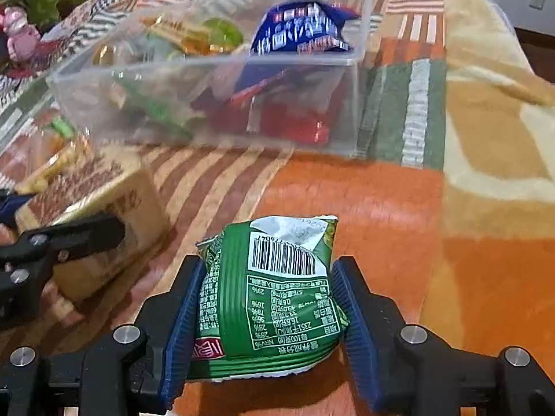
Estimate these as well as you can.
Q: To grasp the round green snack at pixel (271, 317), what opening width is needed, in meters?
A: My estimate is 0.038 m.
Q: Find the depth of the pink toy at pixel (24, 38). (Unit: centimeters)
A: 90.9 cm, roughly.
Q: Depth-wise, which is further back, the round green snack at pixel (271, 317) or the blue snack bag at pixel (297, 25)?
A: The blue snack bag sits farther back.
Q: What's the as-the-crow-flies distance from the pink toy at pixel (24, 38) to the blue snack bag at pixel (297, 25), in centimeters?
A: My estimate is 112.5 cm.
